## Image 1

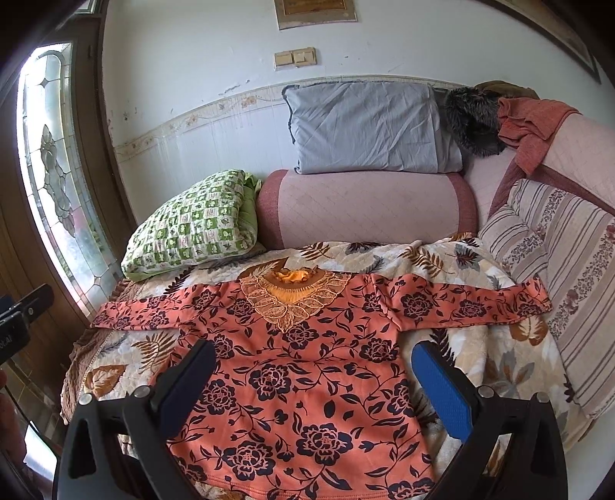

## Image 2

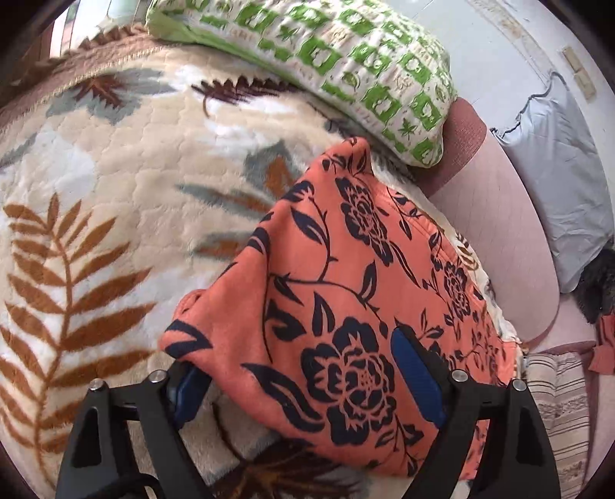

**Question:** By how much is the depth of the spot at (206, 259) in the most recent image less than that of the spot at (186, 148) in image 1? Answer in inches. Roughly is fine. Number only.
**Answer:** 31

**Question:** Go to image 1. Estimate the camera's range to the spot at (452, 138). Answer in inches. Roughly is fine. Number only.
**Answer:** 28

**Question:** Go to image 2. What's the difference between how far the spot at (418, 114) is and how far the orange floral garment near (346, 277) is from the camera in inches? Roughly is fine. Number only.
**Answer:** 3

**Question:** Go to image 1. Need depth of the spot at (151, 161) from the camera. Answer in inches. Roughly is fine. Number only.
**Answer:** 38

